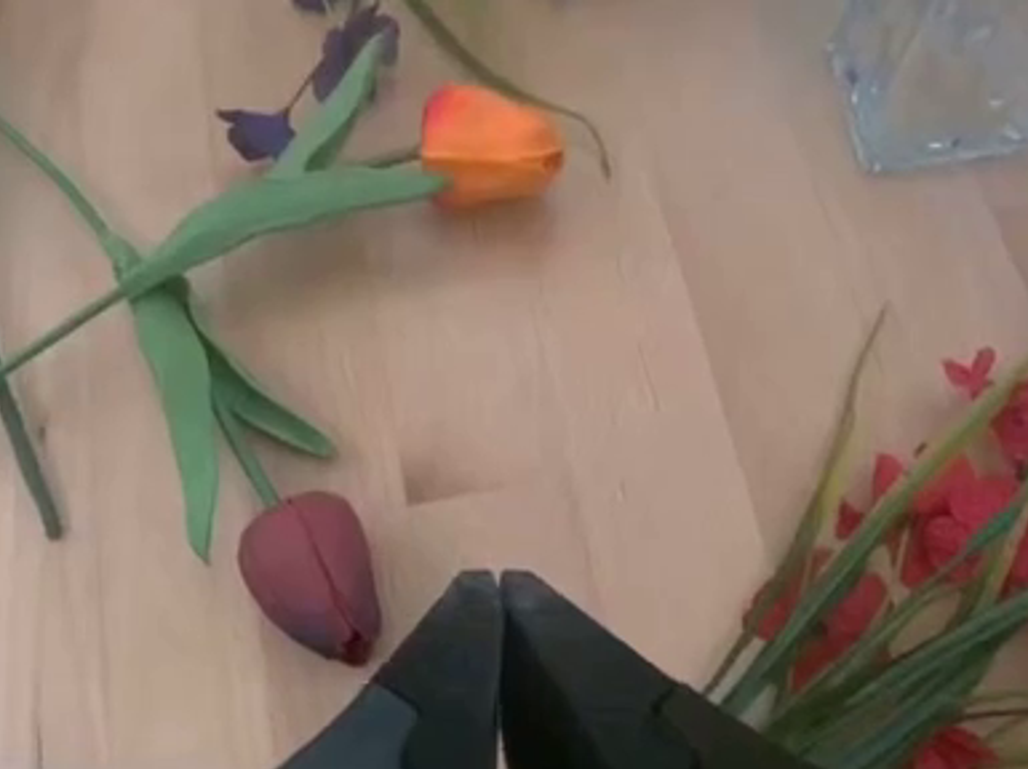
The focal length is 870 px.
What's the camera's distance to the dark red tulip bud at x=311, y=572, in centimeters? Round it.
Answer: Its depth is about 21 centimeters.
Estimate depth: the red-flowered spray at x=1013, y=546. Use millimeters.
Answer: It's 206 millimeters away.
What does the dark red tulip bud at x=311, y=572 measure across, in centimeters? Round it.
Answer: Roughly 3 centimeters.
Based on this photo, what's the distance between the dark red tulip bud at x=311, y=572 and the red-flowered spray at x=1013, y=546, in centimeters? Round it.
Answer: Approximately 17 centimeters.
